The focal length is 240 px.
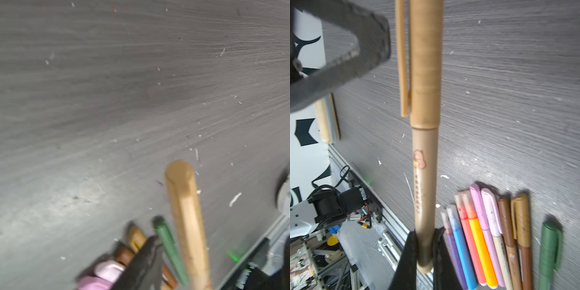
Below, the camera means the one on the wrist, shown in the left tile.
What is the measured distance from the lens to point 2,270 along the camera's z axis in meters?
0.236

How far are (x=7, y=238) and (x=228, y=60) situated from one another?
0.286 metres

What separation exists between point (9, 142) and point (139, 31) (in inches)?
5.20

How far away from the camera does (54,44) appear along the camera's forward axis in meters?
0.203

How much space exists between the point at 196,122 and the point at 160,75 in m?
0.082

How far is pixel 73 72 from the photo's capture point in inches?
8.47

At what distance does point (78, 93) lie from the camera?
0.731ft

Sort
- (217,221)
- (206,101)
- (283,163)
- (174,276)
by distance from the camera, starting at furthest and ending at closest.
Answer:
(283,163), (217,221), (174,276), (206,101)

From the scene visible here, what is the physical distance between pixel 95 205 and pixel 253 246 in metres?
0.411

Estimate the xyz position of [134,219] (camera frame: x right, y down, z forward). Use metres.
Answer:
(-0.008, 0.077, 0.295)

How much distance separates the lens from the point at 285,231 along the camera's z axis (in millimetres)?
612

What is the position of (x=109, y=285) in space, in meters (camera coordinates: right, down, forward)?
(-0.030, 0.132, 0.284)

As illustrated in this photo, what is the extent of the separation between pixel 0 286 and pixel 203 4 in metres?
0.306

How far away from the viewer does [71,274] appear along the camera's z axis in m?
0.271

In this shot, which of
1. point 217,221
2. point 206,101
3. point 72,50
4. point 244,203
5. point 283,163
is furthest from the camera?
point 283,163

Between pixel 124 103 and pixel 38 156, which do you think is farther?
pixel 124 103

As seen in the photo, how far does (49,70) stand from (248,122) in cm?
29.9

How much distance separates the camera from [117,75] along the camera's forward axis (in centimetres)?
23.5

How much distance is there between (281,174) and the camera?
519mm

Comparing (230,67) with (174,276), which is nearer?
(230,67)

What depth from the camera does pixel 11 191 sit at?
8.71 inches

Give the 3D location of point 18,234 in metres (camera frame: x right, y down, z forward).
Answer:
(-0.090, 0.062, 0.233)

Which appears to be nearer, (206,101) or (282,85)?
(206,101)
